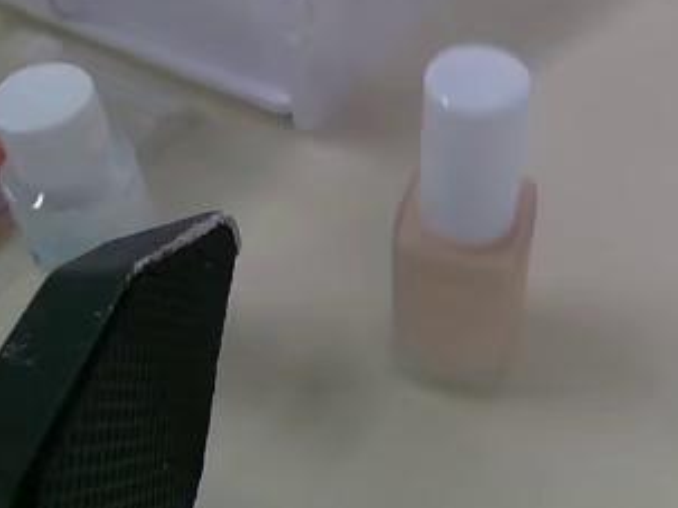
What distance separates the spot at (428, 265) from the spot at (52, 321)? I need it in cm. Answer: Approx. 15.3 centimeters.
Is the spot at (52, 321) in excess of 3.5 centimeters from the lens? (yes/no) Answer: Yes.
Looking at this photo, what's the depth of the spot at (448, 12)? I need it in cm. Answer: Approx. 37.1 centimeters.
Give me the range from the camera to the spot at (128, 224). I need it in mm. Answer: Approx. 218 millimeters.
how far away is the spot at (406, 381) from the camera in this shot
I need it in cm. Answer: Approx. 26.3 centimeters.
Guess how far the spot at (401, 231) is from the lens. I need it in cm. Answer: Approx. 22.1 centimeters.
